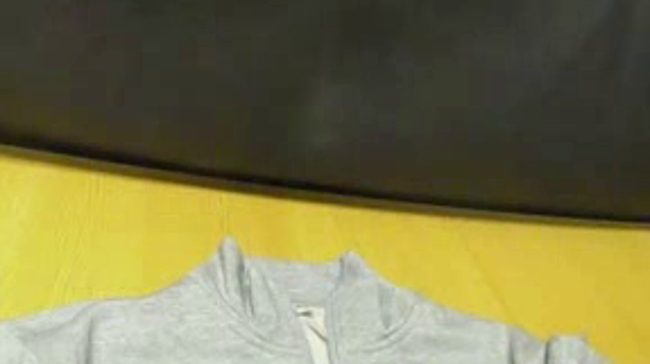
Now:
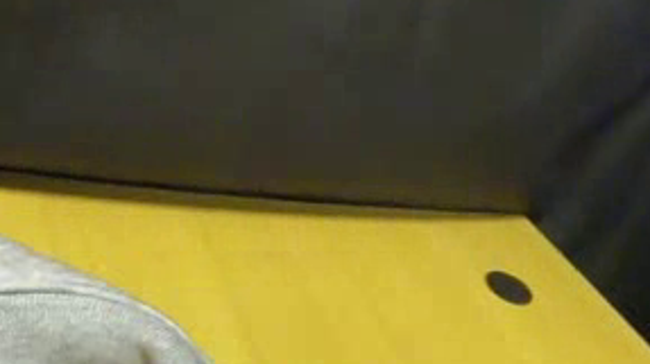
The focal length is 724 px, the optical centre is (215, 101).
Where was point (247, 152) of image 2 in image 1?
[498, 166]
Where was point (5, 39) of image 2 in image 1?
[316, 77]
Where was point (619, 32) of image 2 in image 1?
out of view
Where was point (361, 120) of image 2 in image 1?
[584, 137]
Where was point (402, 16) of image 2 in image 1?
[609, 51]
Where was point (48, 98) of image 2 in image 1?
[347, 123]
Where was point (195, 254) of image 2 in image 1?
[461, 246]
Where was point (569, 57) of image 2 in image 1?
out of view
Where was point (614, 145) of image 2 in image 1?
out of view
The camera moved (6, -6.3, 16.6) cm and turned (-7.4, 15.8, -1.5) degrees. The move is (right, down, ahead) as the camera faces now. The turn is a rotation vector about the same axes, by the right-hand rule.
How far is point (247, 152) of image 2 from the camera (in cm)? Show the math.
Match in image 1: (498, 166)
Lens distortion: too large to triangulate
Estimated depth ≈ 60.0 cm
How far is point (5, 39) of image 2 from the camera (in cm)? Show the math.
Match in image 1: (316, 77)
Lens distortion: too large to triangulate
Estimated depth ≈ 50.1 cm
